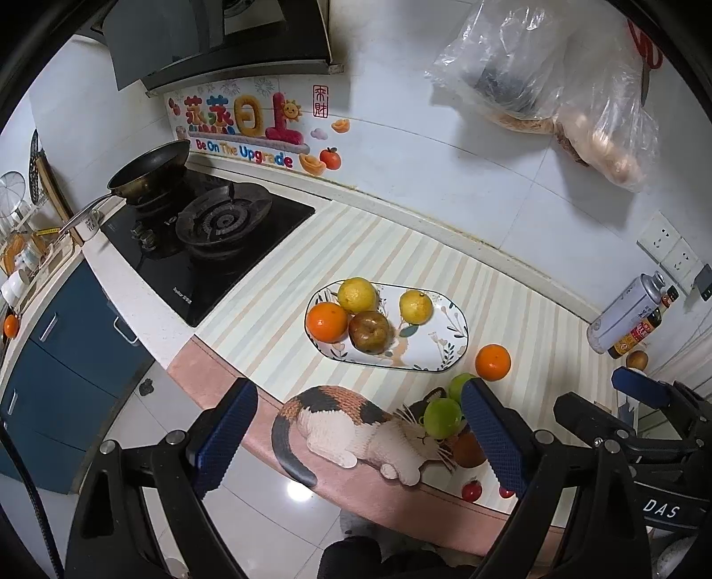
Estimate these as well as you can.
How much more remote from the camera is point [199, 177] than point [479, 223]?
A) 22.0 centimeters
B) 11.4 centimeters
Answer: A) 22.0 centimeters
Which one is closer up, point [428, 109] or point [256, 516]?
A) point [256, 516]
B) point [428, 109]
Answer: B) point [428, 109]
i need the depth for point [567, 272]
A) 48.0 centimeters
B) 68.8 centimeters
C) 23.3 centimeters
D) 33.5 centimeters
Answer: A) 48.0 centimeters
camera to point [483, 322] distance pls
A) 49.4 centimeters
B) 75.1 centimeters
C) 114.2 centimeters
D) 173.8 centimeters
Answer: A) 49.4 centimeters
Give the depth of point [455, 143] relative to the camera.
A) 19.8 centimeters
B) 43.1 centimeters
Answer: B) 43.1 centimeters
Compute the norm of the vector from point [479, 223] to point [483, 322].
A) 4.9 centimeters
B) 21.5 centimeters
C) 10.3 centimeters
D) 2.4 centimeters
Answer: B) 21.5 centimeters
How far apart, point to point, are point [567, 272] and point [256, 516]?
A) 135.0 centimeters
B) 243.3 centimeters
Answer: A) 135.0 centimeters
